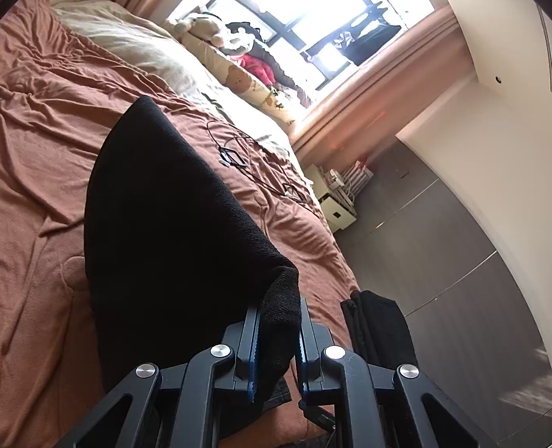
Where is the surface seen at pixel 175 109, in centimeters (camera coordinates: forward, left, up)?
(71.0, 33.5, 39.3)

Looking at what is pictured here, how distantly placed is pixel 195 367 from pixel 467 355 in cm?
154.5

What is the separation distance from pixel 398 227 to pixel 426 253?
295 millimetres

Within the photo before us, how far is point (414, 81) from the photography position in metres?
1.379

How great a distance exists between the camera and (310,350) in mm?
77

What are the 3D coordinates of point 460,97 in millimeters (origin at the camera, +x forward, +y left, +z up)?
(1442, -1575, 1124)

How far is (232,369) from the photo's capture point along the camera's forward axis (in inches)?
2.72

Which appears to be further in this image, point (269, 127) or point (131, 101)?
point (269, 127)

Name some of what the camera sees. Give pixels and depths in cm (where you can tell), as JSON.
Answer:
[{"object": "rust-brown bed cover", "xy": [15, 155]}, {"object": "white nightstand", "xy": [336, 199], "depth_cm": 173.3}, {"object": "pillows", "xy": [146, 48], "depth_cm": 68.7}, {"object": "thin black cable", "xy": [254, 176]}]

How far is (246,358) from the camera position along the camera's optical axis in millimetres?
71

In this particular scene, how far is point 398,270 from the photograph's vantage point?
1.483m

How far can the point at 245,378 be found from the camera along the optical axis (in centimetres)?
6.5

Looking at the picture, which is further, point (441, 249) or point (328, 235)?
point (441, 249)

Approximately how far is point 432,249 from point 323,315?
3.856ft

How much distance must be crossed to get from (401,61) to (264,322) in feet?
6.261

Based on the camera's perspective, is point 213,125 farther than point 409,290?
No

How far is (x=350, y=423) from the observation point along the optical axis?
0.141ft

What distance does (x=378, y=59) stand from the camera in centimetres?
130.7
